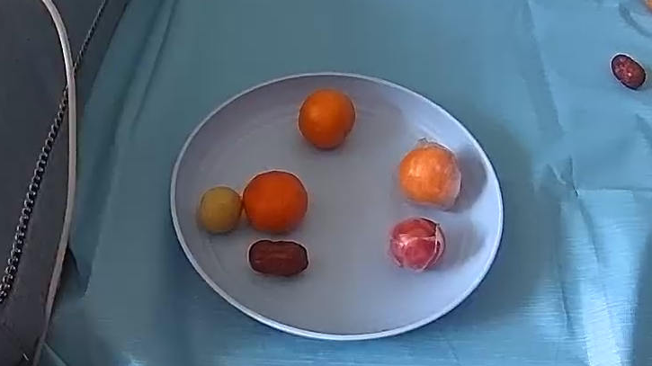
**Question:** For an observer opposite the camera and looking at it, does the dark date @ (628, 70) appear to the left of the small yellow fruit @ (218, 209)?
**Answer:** yes

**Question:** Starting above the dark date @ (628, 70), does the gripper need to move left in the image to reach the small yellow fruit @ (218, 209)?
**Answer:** yes

